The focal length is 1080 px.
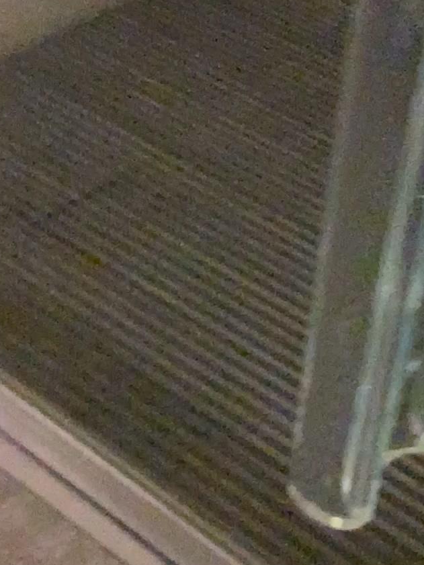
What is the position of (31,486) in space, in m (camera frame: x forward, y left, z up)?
(1.56, 0.26, -0.30)

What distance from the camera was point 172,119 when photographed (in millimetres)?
2341

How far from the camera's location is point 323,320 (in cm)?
188

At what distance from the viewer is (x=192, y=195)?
7.00ft

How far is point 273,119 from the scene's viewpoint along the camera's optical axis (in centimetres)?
236

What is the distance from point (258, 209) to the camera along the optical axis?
210cm

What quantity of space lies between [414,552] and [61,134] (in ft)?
3.92

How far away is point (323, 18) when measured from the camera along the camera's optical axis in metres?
2.72

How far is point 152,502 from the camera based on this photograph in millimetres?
1520

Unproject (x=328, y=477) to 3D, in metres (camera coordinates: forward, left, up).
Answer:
(1.61, -0.18, -0.29)

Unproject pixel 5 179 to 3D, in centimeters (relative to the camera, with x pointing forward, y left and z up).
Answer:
(215, 40, 20)

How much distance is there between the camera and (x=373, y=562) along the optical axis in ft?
4.91

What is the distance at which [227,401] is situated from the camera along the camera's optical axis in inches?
67.7
